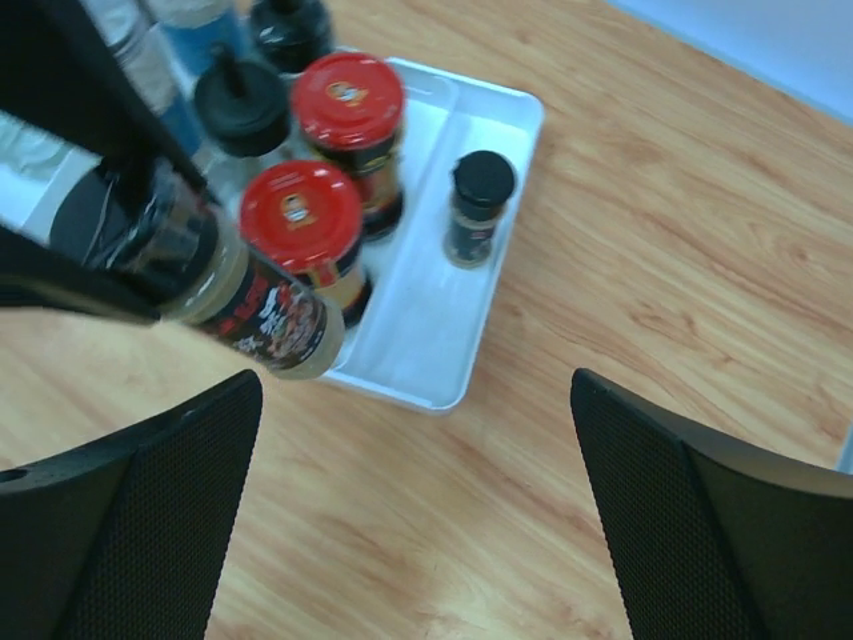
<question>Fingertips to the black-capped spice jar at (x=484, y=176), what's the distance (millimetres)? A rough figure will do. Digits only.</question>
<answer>210</answer>
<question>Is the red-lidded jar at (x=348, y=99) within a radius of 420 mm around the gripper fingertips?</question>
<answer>Yes</answer>
